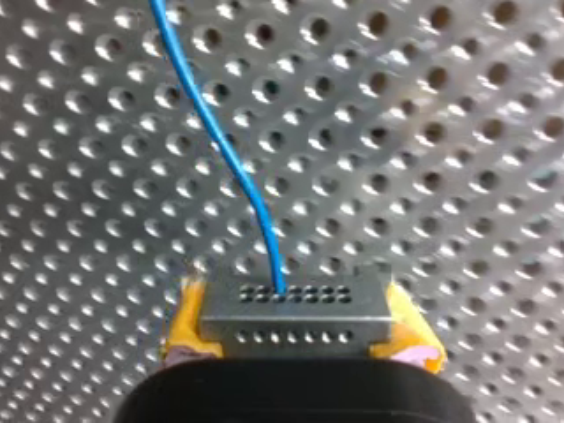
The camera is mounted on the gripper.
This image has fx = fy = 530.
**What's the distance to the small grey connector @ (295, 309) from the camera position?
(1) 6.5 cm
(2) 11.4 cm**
2

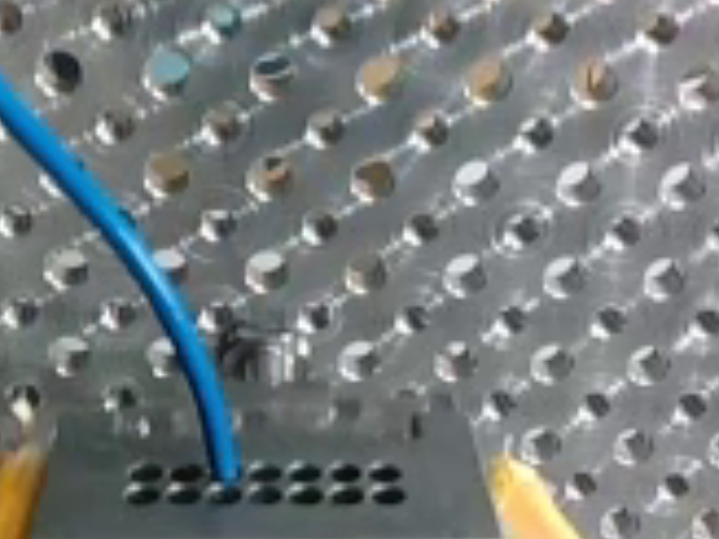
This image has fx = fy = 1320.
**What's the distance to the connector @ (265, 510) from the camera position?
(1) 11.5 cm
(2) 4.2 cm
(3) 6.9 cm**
1

